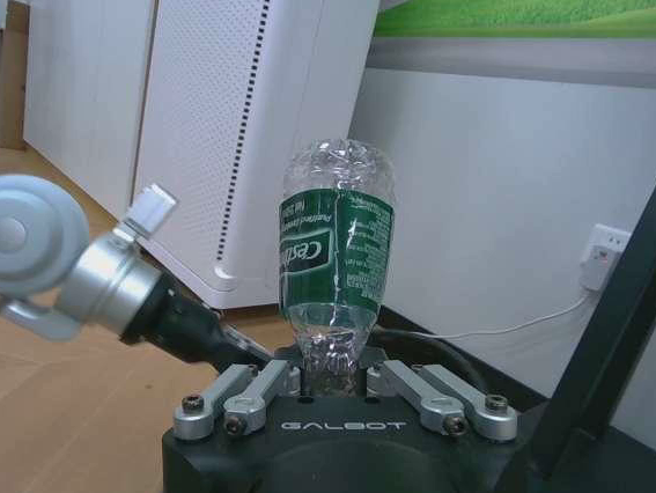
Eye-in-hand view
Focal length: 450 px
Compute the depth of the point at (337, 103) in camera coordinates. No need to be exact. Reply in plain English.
The depth of the point at (337, 103) is 103 cm.
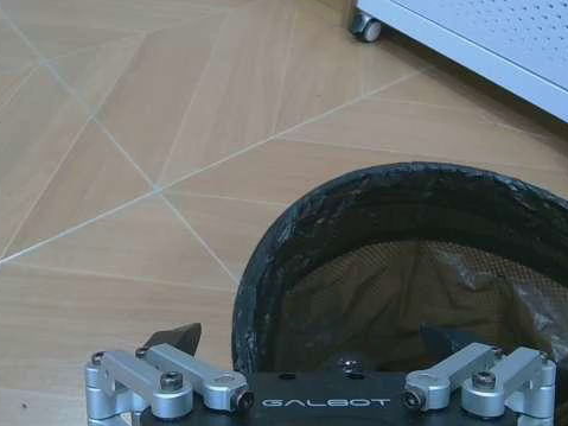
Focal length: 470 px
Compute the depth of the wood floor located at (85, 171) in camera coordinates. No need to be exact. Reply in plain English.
The depth of the wood floor located at (85, 171) is 63 cm.
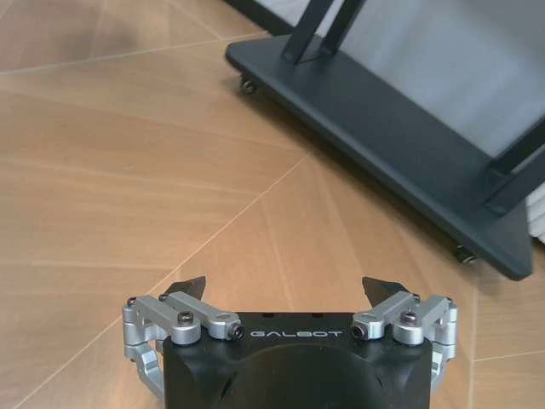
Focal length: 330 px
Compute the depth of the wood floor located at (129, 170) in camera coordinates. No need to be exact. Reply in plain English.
The depth of the wood floor located at (129, 170) is 42 cm.
